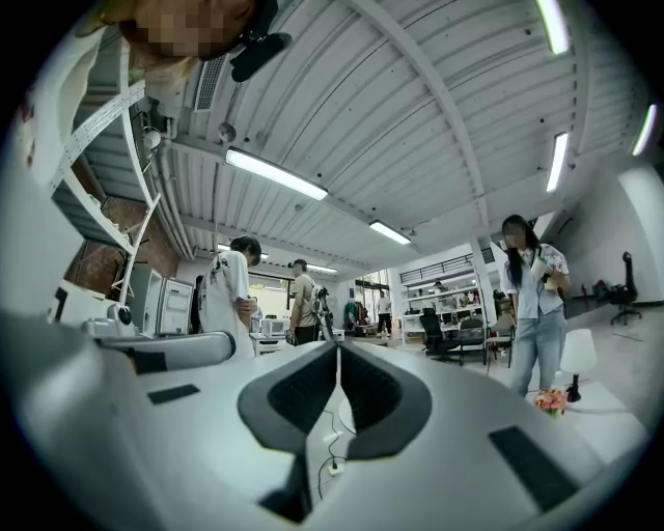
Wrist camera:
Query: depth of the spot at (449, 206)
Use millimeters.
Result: 2571 mm
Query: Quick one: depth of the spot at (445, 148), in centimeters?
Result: 150.3 cm
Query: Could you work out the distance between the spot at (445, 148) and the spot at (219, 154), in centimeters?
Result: 284.6 cm
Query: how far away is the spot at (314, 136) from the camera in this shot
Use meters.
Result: 1.500 m
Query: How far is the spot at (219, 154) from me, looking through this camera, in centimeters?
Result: 142.5 cm
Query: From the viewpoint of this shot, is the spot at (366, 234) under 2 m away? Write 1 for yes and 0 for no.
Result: 0
